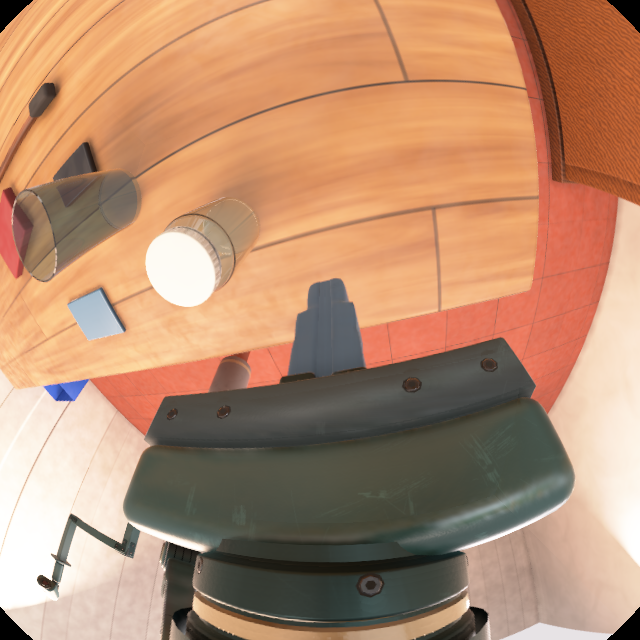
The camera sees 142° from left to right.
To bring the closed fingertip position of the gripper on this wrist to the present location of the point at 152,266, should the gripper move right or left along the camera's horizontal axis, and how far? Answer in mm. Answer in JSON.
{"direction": "left", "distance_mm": 120}

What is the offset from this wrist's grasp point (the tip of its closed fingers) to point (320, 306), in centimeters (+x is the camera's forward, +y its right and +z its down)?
(-2.8, -0.5, 0.8)

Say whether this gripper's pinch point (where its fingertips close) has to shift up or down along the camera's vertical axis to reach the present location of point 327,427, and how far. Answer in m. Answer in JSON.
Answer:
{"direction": "down", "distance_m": 0.039}

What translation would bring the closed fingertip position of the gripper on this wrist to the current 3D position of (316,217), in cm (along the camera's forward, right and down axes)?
(8.5, -0.9, -8.4)

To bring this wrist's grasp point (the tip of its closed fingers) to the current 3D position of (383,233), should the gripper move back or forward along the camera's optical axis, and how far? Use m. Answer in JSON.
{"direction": "forward", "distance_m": 0.092}

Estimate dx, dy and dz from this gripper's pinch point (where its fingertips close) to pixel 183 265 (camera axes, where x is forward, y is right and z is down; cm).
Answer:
(-0.2, -9.4, -2.1)

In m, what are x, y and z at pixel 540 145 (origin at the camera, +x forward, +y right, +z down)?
(0.678, 1.008, -0.797)

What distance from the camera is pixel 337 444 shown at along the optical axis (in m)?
0.051

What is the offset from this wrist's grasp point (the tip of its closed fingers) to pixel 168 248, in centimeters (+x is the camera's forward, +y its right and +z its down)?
(-0.9, -10.3, -3.1)

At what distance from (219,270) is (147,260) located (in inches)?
2.12

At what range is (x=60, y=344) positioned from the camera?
0.356 meters

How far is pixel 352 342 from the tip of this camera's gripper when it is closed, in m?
0.061

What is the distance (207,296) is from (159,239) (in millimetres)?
51

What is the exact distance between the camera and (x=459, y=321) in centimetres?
124.1

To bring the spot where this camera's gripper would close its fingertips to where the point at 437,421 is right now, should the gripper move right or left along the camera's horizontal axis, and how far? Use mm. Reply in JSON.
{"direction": "right", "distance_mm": 20}

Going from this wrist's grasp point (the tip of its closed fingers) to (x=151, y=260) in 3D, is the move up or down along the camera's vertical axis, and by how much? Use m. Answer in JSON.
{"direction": "up", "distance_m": 0.026}

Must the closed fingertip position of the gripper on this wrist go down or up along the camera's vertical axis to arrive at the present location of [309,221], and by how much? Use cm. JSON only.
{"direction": "up", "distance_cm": 8.1}

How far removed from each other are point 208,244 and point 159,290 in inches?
2.07

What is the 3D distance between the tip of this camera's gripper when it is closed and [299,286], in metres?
0.134

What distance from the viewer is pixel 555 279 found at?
105.6 centimetres
